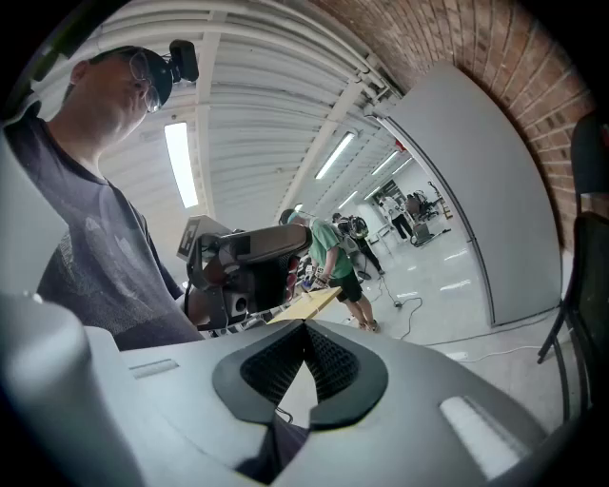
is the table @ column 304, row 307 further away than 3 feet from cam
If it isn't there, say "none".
Yes.

